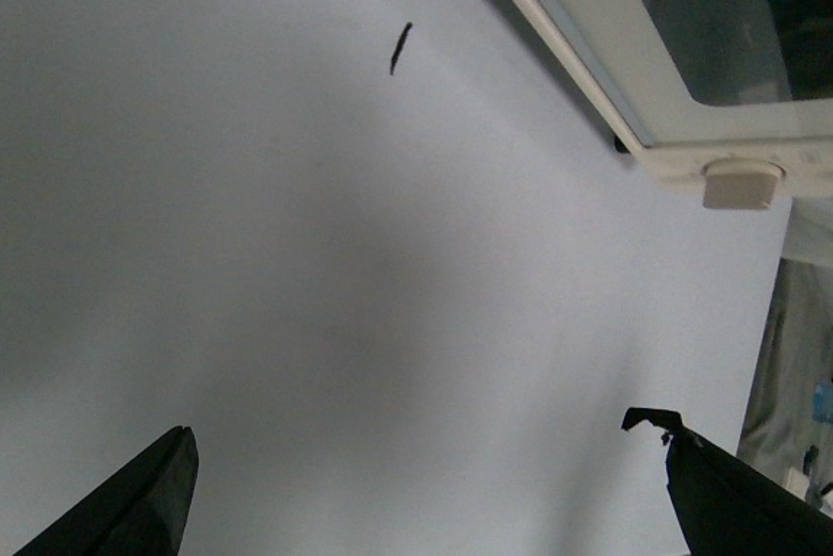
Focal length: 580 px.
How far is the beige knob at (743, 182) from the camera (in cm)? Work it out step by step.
Real size ≈ 2.4 cm
Opposite edges: (743, 160), (743, 209)
Size in pixels = 209 - 160 = 49 px
Depth = focal length · real size / size in pixels = 580 · 2.4 / 49 = 28.4 cm
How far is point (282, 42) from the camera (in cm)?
17.6
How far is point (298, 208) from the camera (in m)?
0.188
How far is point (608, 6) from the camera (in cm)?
20.5
